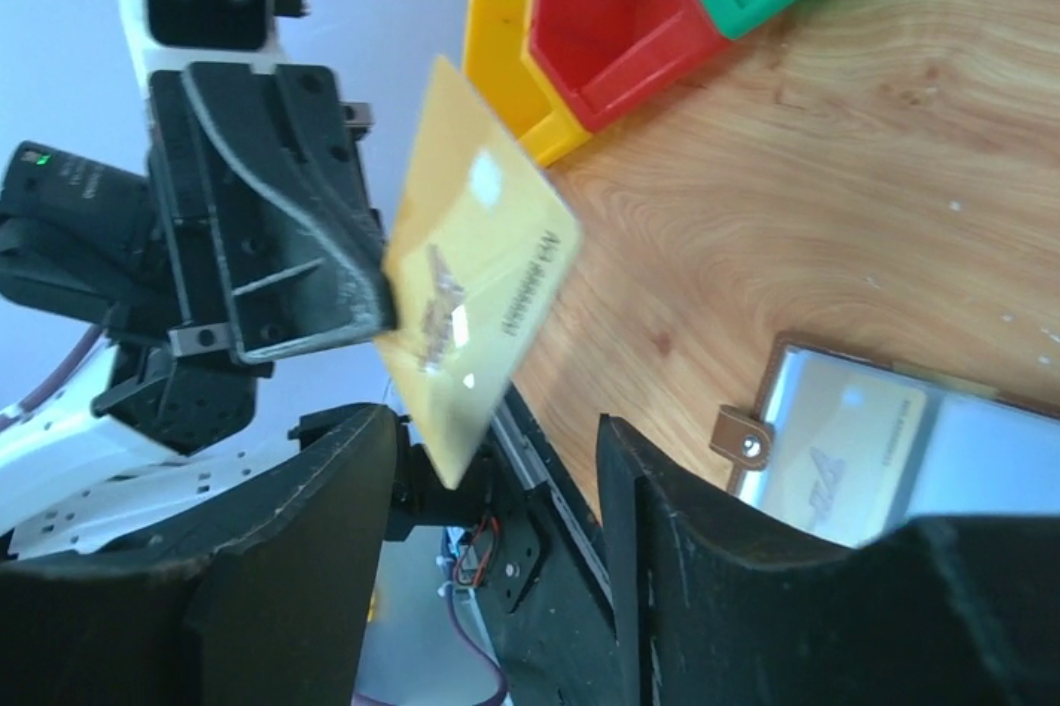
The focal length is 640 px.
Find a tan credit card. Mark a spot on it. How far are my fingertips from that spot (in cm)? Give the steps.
Where the fingertips would meet: at (493, 422), depth ~ 14.9 cm
Tan credit card: at (856, 411), depth ~ 24.6 cm
Forward = object depth - fingertip depth = 24.6 - 14.9 = 9.7 cm
Right of the fingertips ~ 13.6 cm
Down from the fingertips ~ 0.8 cm
Distance = sqrt(forward**2 + right**2 + down**2) = sqrt(9.7**2 + 13.6**2 + 0.8**2) = 16.7 cm
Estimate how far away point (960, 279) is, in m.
0.230
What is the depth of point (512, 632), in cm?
45.2
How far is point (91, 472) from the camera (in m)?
0.360
